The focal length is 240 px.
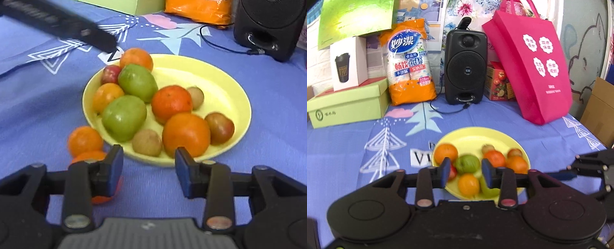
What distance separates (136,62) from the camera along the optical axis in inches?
10.96

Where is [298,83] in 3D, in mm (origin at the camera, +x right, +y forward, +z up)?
(226, 330, 58)

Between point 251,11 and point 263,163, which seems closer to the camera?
point 263,163

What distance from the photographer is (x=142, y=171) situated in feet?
0.675

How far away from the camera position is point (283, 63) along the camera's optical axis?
0.377 metres

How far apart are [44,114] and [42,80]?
7.1 cm

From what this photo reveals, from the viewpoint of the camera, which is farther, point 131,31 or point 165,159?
point 131,31

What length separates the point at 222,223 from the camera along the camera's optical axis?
0.062m

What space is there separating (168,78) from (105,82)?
0.085 m

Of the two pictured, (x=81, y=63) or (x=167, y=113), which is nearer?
(x=167, y=113)

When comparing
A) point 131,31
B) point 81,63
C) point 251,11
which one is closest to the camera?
point 81,63

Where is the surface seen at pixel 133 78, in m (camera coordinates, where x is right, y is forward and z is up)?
(-0.021, 0.249, 0.048)

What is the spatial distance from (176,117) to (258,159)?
9.4 cm

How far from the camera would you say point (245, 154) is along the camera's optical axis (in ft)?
0.746

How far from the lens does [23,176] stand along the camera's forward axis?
79 millimetres

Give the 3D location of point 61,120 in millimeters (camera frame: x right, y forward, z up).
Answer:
(-94, 237, 2)

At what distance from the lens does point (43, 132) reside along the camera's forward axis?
0.223 meters

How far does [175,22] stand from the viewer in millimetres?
473

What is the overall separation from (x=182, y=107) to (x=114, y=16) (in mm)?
328

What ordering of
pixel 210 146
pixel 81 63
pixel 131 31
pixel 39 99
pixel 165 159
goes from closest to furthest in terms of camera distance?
pixel 165 159 → pixel 210 146 → pixel 39 99 → pixel 81 63 → pixel 131 31

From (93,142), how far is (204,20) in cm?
38.8

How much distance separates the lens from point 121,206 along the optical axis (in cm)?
17.9

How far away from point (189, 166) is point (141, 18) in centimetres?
43.9
